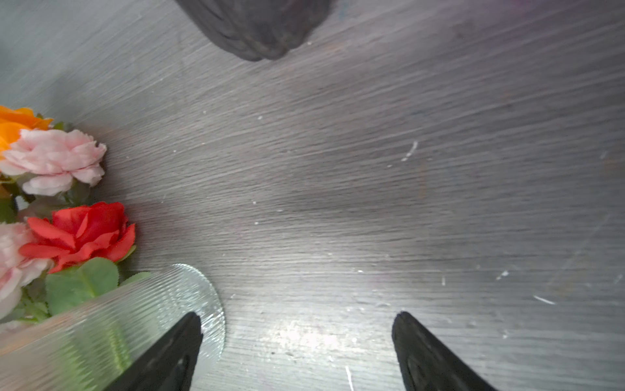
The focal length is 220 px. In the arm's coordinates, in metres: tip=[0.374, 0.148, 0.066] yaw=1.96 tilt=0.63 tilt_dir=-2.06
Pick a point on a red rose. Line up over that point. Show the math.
Red rose: at (88, 232)
Spot straight below the gripper: (332, 281)
Gap right in the picture ≈ -0.199 m
Gap up in the picture ≈ 0.024 m
Picture right, in the arm's axes = (cos(yaw), sin(yaw)) = (cos(1.96), sin(1.96)) = (-0.379, 0.925)
Picture up, in the arm's axes = (-sin(yaw), cos(yaw)) = (-0.925, -0.379)
Move = gap right × picture right + gap up × picture up = -0.199 × (-0.379, 0.925) + 0.024 × (-0.925, -0.379) = (0.053, -0.193) m
Target = tip + move = (0.374, 0.148) + (0.053, -0.193) = (0.427, -0.045) m
Distance to move = √(0.053² + (-0.193)²) = 0.200 m
Lined up already (within 0.02 m)? 0.200 ≥ 0.02, so no
